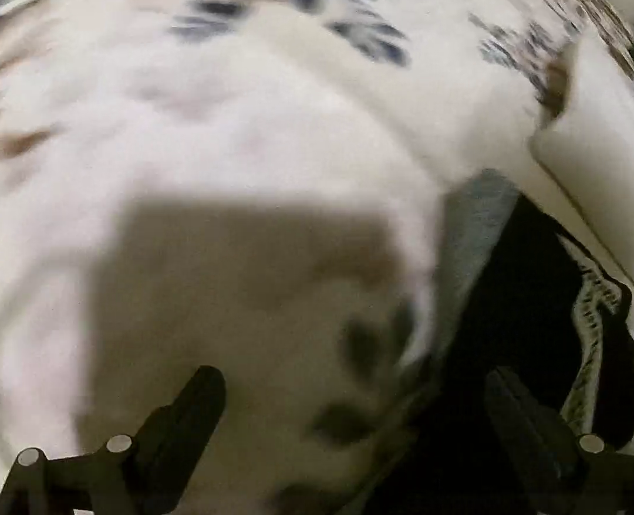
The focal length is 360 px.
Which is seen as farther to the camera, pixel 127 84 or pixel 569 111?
pixel 569 111

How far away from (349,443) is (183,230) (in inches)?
3.64

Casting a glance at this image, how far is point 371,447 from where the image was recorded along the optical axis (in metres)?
0.117

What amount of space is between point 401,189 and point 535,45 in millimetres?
238

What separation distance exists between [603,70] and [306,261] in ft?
0.925

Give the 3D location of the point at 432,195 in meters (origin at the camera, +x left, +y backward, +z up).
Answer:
(-0.050, -0.152, 0.028)

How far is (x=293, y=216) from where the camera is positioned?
0.129 metres

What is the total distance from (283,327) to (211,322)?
2.4cm

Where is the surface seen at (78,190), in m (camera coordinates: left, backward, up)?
(0.082, -0.103, 0.023)

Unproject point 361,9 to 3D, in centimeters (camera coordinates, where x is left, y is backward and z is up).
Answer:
(-2.1, -16.4, 13.7)

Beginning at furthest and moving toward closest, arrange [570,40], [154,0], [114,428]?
[570,40] → [154,0] → [114,428]

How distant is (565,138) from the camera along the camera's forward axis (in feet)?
0.542

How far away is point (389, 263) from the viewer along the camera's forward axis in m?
0.138

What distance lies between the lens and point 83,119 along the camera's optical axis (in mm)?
107

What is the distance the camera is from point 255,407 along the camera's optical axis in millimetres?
110

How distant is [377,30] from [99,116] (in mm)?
143

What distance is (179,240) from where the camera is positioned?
113mm

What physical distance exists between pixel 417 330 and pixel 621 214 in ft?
0.561

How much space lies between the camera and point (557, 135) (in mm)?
166

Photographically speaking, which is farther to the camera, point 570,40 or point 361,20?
point 570,40

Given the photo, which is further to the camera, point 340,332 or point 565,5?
point 565,5

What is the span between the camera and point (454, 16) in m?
0.195

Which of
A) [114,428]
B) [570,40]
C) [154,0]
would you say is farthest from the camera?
[570,40]
